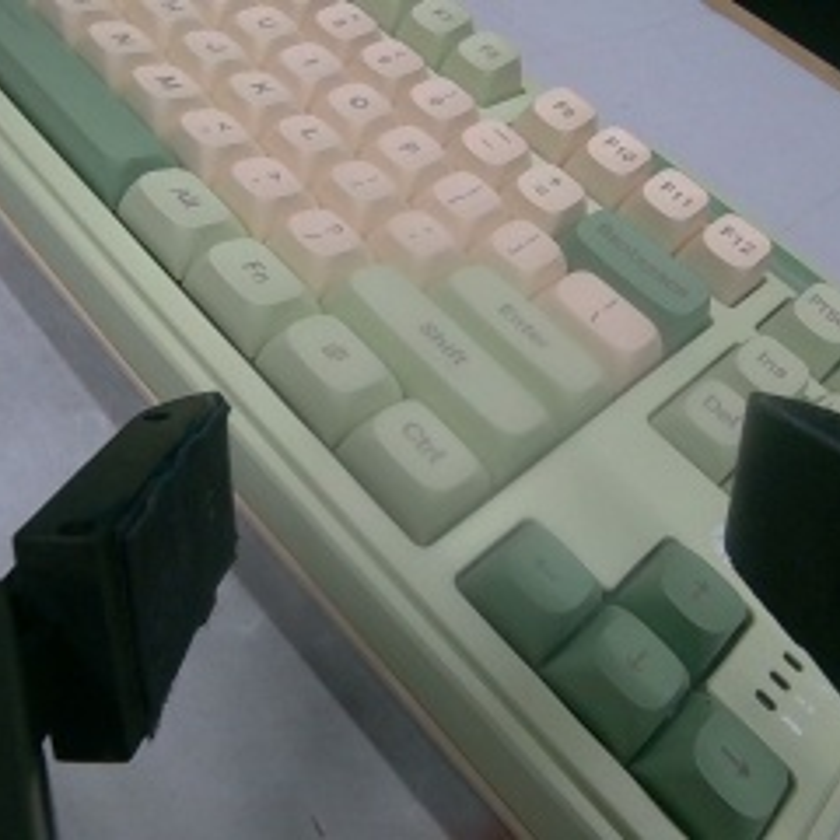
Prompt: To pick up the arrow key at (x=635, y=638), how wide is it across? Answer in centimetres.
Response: 1.7cm.

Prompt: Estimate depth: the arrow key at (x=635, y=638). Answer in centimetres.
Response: 11.7cm.

